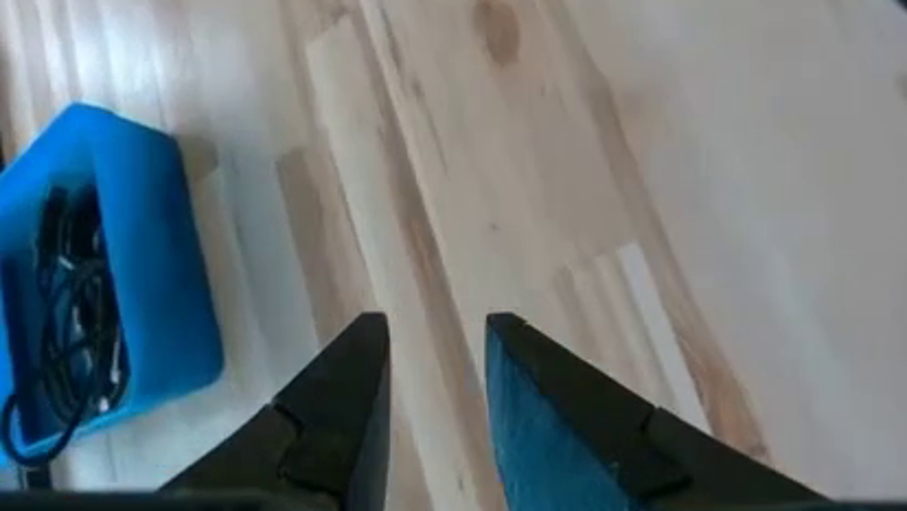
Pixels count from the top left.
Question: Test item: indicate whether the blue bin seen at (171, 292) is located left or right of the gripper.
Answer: left

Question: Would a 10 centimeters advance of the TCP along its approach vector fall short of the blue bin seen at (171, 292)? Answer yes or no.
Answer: yes

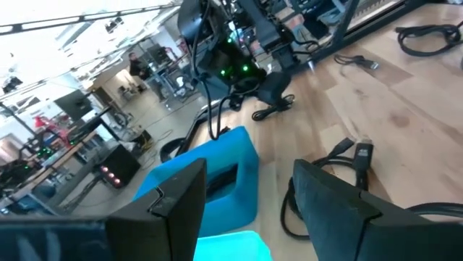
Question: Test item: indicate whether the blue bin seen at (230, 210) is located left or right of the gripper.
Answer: left

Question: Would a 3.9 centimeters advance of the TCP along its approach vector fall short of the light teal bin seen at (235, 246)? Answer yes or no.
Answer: yes

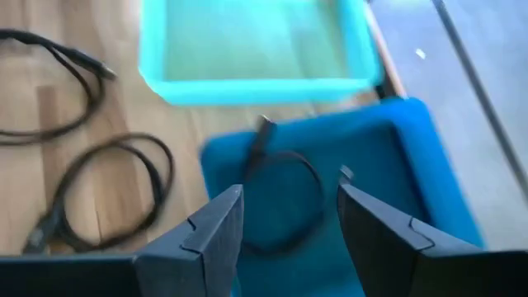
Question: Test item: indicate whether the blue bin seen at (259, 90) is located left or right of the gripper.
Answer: left

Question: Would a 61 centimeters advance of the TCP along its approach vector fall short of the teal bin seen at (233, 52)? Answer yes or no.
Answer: no

